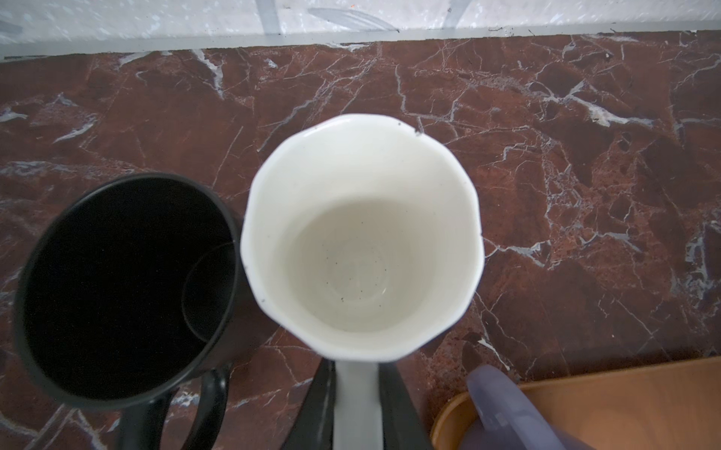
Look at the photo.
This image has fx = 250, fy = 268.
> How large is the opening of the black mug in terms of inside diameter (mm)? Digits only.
76
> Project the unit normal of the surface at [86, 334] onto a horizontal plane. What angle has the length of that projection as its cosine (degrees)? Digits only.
0
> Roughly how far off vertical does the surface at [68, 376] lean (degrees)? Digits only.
4
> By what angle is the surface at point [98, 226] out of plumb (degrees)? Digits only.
9
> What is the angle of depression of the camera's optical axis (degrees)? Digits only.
72
